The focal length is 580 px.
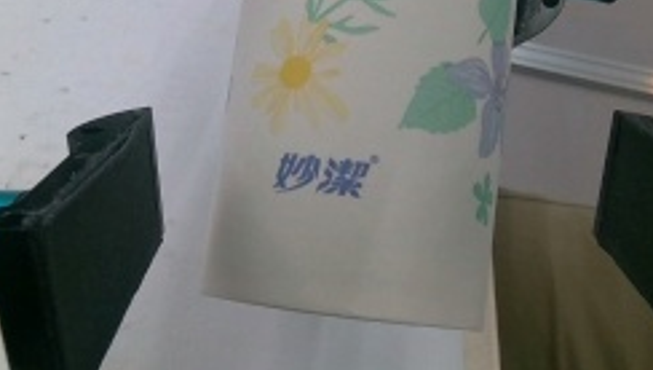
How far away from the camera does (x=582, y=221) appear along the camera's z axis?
37.8 centimetres

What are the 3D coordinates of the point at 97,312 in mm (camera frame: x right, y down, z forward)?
(-32, 18, 82)

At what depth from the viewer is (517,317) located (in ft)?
1.121

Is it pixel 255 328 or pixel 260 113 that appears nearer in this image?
pixel 260 113

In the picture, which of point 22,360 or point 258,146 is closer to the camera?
point 22,360

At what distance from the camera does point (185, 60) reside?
29.5 centimetres

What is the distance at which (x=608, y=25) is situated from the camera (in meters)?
1.191

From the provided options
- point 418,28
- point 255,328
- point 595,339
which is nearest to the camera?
point 418,28

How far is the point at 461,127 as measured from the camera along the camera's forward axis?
100 millimetres

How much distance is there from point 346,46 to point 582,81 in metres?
1.139

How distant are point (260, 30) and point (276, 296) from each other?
48 mm

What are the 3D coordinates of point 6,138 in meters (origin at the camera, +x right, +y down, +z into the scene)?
(-0.143, -0.021, 0.256)

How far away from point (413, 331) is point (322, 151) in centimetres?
14.1

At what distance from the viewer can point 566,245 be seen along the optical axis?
360 millimetres

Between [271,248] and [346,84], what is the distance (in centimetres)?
3.0

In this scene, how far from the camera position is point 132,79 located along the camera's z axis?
284mm

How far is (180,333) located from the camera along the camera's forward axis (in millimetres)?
213

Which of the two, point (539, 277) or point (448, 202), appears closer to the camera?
point (448, 202)

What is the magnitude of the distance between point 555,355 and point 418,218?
10.90 inches

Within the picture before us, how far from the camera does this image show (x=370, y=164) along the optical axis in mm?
96

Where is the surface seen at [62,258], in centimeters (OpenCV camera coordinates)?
(-3.3, 0.9, 7.2)

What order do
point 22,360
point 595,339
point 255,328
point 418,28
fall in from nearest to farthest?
point 22,360 < point 418,28 < point 255,328 < point 595,339

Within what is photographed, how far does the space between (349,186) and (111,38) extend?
0.247 meters
